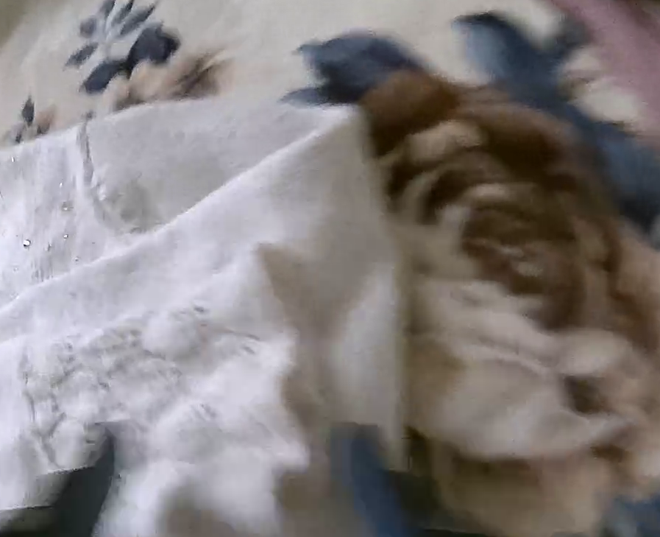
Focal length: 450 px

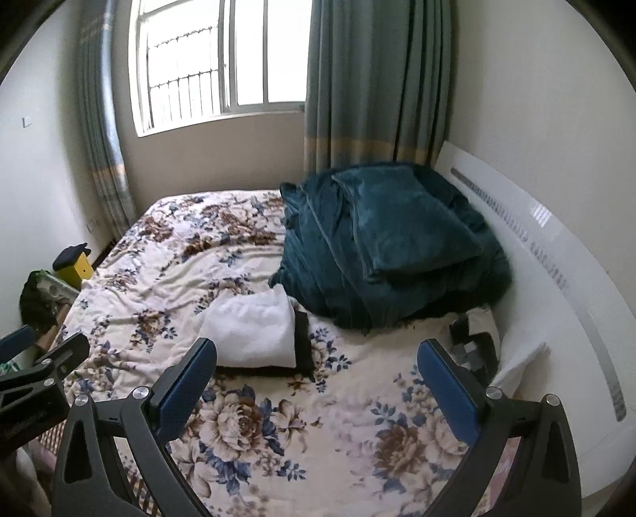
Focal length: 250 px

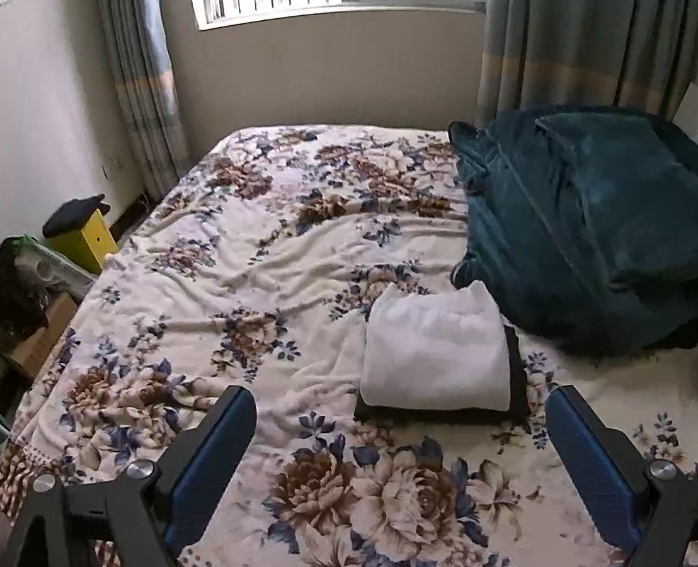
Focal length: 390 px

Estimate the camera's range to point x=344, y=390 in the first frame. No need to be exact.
131 mm

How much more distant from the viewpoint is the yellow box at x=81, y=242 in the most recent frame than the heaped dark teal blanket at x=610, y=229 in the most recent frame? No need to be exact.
726 mm

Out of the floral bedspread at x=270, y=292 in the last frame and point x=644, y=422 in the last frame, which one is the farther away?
the floral bedspread at x=270, y=292 in the last frame

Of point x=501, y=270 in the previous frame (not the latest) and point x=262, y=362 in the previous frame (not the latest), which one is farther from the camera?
point x=501, y=270 in the previous frame (not the latest)

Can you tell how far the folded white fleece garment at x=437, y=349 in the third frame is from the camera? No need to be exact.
622 mm

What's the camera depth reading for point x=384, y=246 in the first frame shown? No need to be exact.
149 mm

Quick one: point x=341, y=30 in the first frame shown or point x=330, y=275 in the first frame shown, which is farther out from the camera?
point x=341, y=30 in the first frame shown

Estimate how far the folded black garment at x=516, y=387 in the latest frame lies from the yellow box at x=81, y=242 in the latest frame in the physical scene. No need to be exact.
1686 mm

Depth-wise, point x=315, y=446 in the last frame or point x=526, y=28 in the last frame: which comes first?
point x=315, y=446 in the last frame

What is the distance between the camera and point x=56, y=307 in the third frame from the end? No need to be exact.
159 mm

